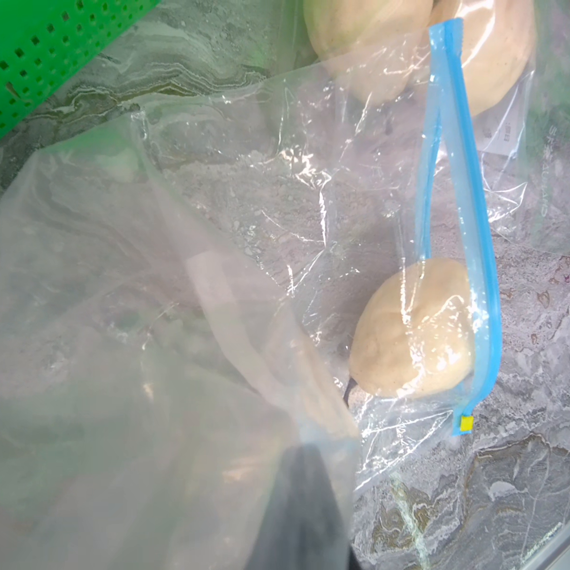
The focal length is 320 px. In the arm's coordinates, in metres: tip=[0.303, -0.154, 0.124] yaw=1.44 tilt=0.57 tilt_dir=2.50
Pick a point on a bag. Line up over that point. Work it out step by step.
Bag: at (307, 169)
Spot straight below the gripper: (249, 368)
Offset right in the picture ~ 0.038 m
Offset up in the picture ~ 0.122 m
Picture right, in the arm's axes = (cos(yaw), sin(yaw)) = (cos(1.44), sin(1.44)) = (0.130, 0.991)
Picture up, in the arm's axes = (-sin(yaw), cos(yaw)) = (-0.991, 0.130)
Move = offset right * picture right + offset up * picture up = 0.038 * (0.130, 0.991) + 0.122 * (-0.991, 0.130) = (-0.116, 0.054) m
New position = tip + move = (0.303, -0.154) + (-0.116, 0.054) = (0.187, -0.100) m
Distance to move = sqrt((-0.116)**2 + 0.054**2) = 0.128 m
Lined up already (within 0.02 m)? 0.128 >= 0.02, so no
